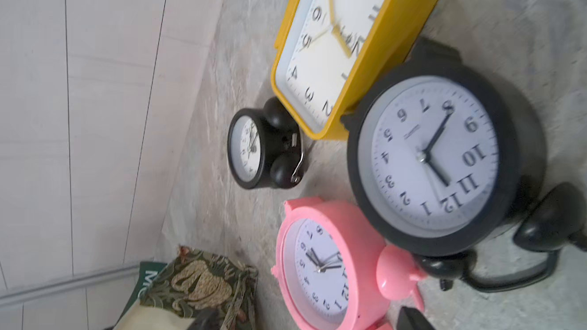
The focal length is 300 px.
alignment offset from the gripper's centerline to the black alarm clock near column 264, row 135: 1.9 inches left; 1.3 inches down.
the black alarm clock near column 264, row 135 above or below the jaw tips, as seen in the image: Above.
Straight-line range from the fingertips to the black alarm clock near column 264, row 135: 8.4 inches.
